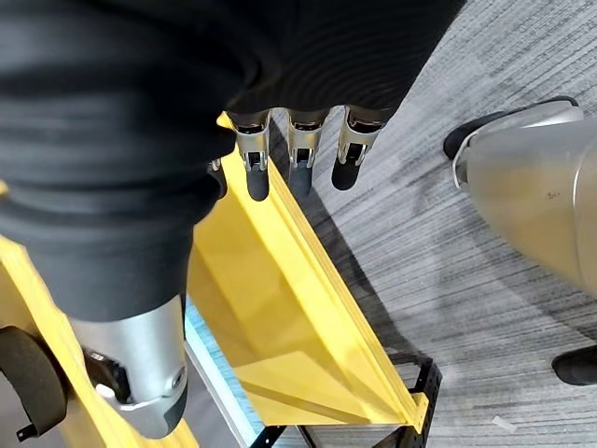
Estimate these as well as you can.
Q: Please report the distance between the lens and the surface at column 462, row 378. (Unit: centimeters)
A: 65.5 centimeters
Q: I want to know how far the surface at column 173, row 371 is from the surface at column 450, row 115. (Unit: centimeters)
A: 62.3 centimeters
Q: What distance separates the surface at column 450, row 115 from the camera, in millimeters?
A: 536 millimeters
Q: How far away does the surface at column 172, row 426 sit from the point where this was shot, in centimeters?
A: 7.8 centimeters
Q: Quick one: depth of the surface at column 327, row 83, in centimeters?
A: 7.6 centimeters
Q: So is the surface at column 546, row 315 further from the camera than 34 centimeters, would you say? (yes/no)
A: yes
